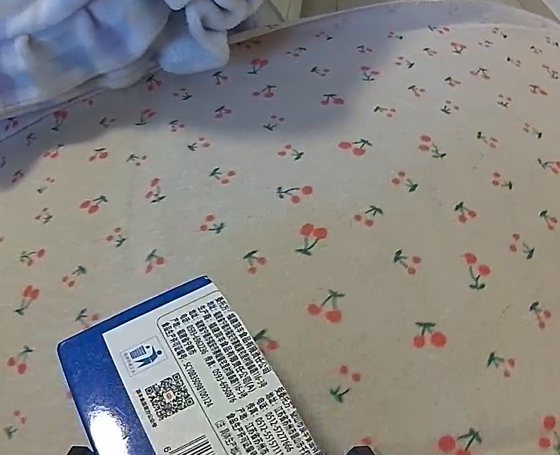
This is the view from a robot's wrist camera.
Checking the point at x=490, y=46 against the point at x=96, y=373, the farther from the camera turns out to be the point at x=490, y=46.
Of the point at x=455, y=249 and the point at x=212, y=20, the more distant from the viewpoint is the point at x=212, y=20.
The point at x=18, y=149 lies at roughly 11 in from the camera.
The picture puts the point at x=483, y=29 at a depth of 12 in.
The camera is separated from the point at x=394, y=221 by 8 in.
In the real scene, the point at x=490, y=46 and the point at x=96, y=373 are separated by 14 in, point to point.
